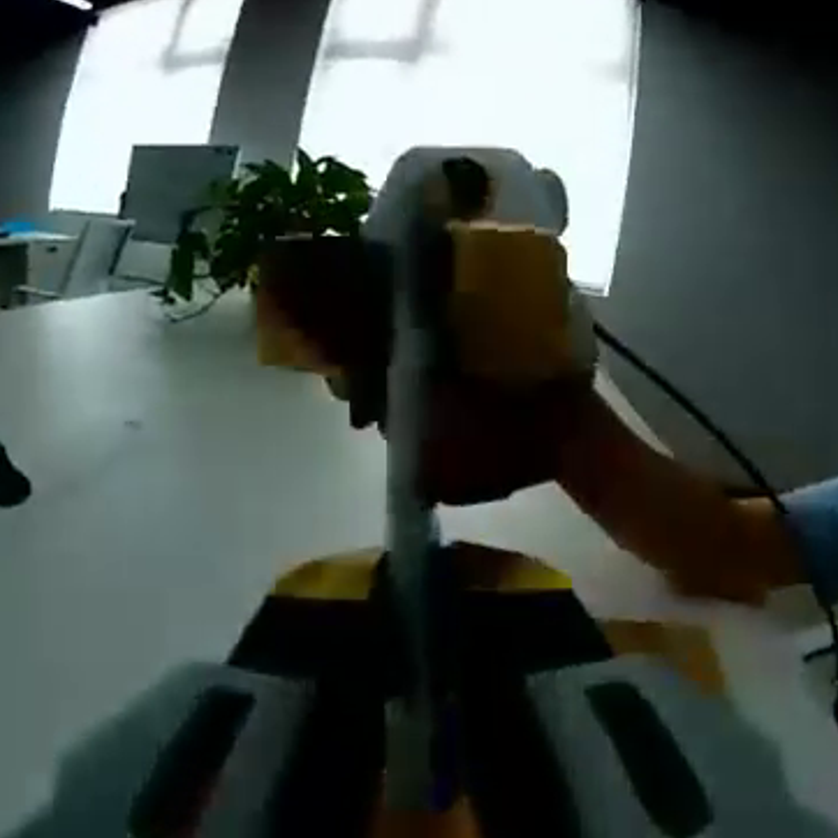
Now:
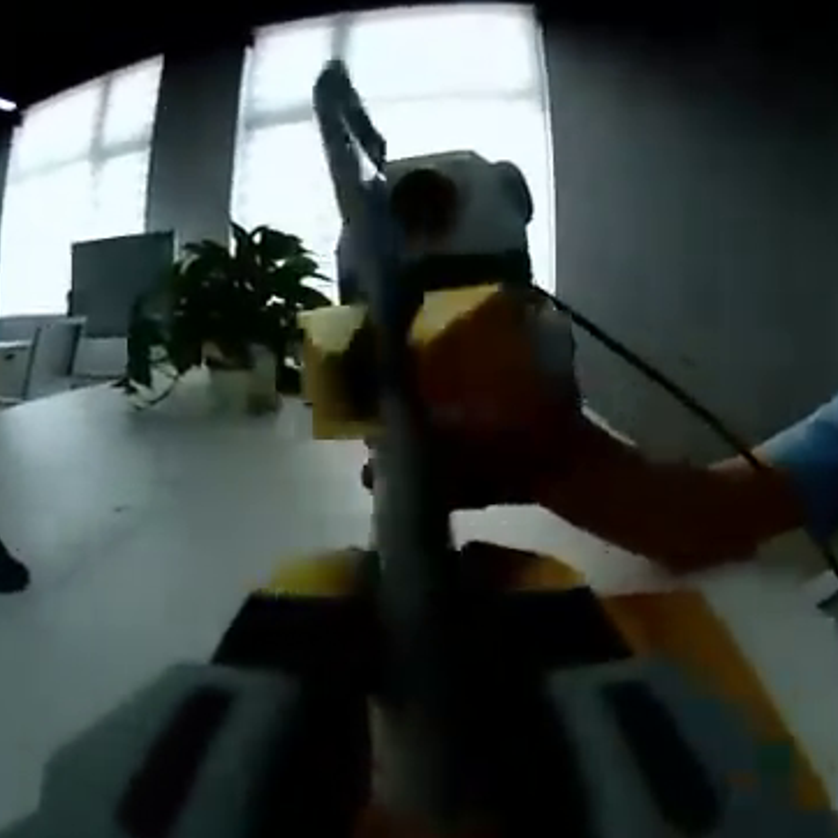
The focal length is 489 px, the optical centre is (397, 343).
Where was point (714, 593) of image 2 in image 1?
[712, 630]
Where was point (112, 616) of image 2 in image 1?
[106, 542]
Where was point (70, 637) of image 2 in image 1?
[60, 559]
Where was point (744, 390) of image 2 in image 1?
[774, 414]
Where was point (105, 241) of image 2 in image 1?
[166, 148]
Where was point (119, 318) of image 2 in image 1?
[168, 226]
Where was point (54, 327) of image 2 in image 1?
[102, 226]
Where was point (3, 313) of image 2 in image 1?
[54, 206]
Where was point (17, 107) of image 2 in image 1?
[93, 7]
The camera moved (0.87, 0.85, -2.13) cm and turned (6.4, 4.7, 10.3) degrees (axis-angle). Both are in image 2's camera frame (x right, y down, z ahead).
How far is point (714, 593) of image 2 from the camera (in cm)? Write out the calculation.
In image 1: (712, 630)
Lens distortion: too large to triangulate
Depth ≈ 26.4 cm
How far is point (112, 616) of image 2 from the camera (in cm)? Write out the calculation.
In image 1: (106, 542)
Lens distortion: too large to triangulate
Depth ≈ 24.7 cm
